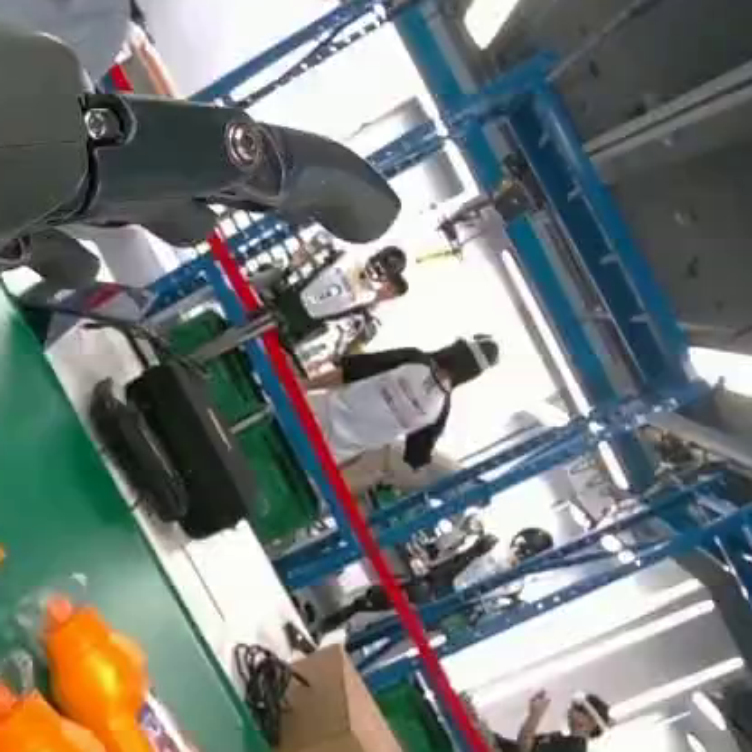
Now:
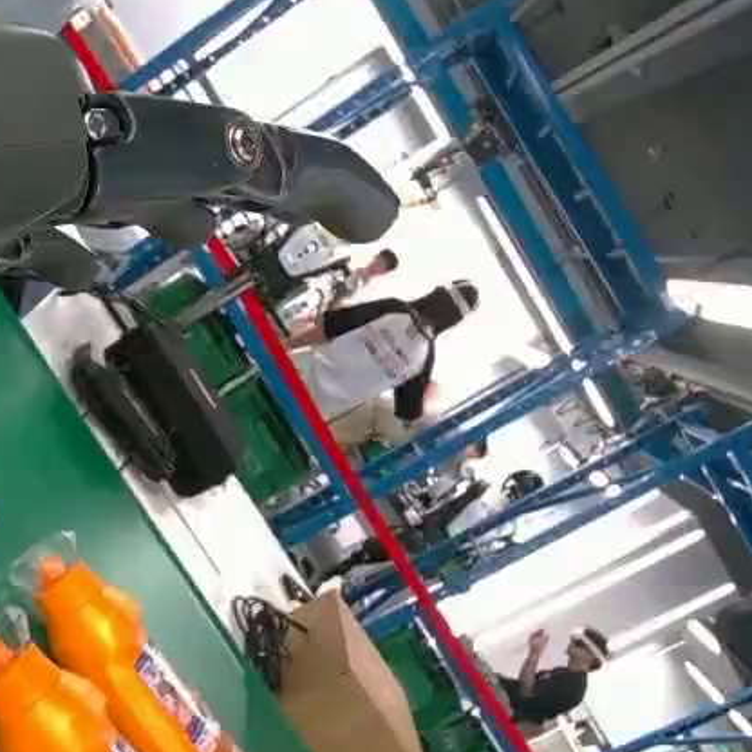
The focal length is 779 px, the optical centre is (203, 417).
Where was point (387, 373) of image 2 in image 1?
[401, 422]
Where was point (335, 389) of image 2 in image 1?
[348, 434]
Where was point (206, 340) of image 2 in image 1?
[224, 377]
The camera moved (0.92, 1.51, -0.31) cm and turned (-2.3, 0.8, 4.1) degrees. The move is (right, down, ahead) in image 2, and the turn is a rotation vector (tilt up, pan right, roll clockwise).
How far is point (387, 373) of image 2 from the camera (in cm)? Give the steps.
In image 1: (401, 422)
Lens distortion: small
Corrected for the turn = (401, 422) rotated by (2.3, -0.8, -4.1) degrees = (388, 377)
Shift in y = 377 − 373 = 4 px, too small to triangulate
Depth ≈ 279.3 cm
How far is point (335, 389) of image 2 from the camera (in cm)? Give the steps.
In image 1: (348, 434)
Lens distortion: small
Corrected for the turn = (348, 434) rotated by (2.3, -0.8, -4.1) degrees = (337, 393)
Shift in y = 393 − 389 = 4 px, too small to triangulate
Depth ≈ 282.4 cm
